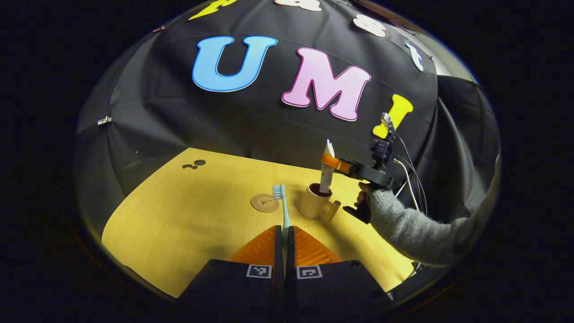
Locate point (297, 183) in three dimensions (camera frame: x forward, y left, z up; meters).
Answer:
(0.585, -0.043, -0.084)

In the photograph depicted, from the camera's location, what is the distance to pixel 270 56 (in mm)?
387

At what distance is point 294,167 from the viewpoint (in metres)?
0.707

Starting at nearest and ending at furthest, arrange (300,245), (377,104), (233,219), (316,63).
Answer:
1. (300,245)
2. (233,219)
3. (316,63)
4. (377,104)

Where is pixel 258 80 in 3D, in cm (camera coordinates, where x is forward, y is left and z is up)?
(44.2, 10.5, 35.9)

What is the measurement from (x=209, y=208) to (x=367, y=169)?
406mm

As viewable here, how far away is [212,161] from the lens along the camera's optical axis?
0.574m

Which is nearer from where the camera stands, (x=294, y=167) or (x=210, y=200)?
(x=210, y=200)

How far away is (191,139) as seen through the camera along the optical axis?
0.563 meters

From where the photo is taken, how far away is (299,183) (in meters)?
0.585

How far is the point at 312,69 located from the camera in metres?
0.433

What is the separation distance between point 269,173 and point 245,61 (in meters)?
0.527

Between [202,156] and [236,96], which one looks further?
[202,156]

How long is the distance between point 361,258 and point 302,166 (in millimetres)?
541

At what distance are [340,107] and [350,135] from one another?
16.2 centimetres

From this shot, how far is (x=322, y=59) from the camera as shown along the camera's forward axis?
407mm

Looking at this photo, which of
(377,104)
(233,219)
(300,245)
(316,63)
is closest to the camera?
(300,245)

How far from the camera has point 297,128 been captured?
589 millimetres

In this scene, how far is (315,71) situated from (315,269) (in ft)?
2.037

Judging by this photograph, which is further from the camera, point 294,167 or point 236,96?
point 294,167

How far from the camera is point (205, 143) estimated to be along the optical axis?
596 millimetres

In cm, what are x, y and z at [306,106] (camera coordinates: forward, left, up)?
(52.7, -7.6, 26.6)

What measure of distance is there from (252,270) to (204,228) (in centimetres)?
29.8
